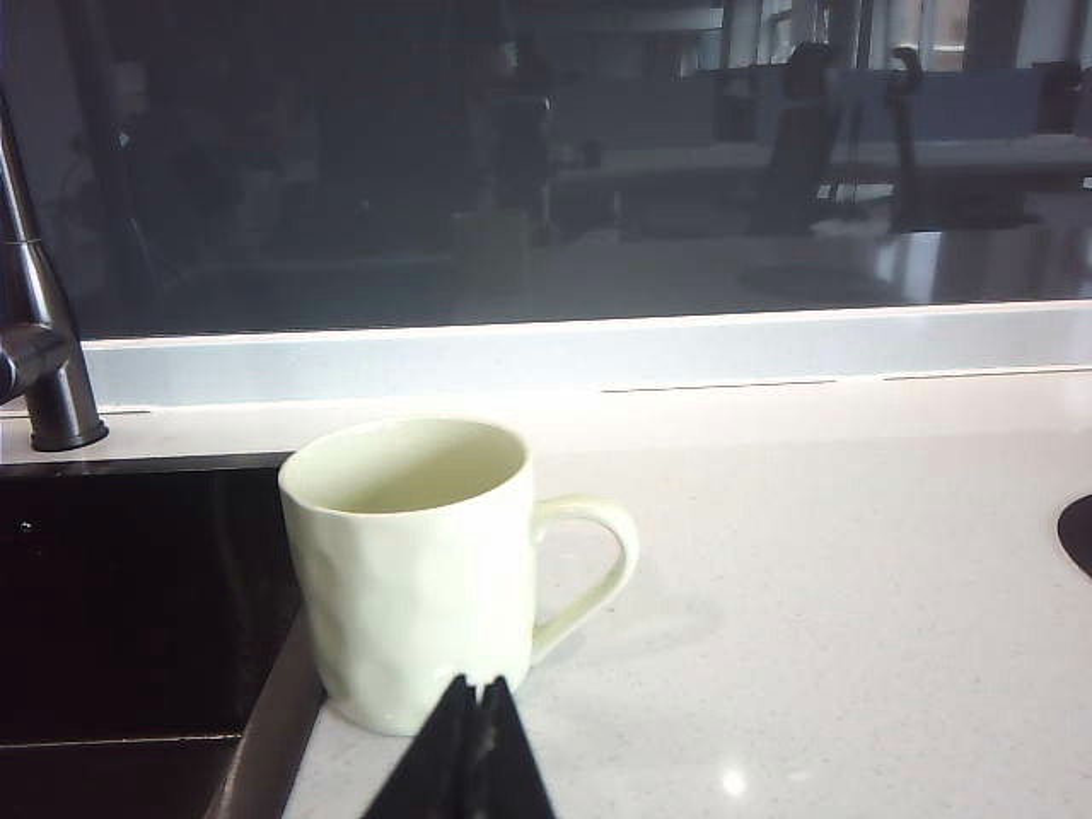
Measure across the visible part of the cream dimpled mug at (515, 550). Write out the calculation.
True size ~ 11.9 cm
Endpoints: (304, 599), (633, 523)
Size in the image = sqrt((633 - 304)**2 + (599 - 523)**2) = 338 px
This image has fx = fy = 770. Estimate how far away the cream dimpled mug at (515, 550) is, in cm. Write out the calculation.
Depth = focal length * true size / size in the image = 770 * 11.9 / 338 = 27.1 cm
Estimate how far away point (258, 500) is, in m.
0.470
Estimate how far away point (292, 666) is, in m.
0.309
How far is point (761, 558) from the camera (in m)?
0.383
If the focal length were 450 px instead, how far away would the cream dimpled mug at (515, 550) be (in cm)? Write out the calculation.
Depth = focal length * true size / size in the image = 450 * 11.9 / 338 = 15.8 cm
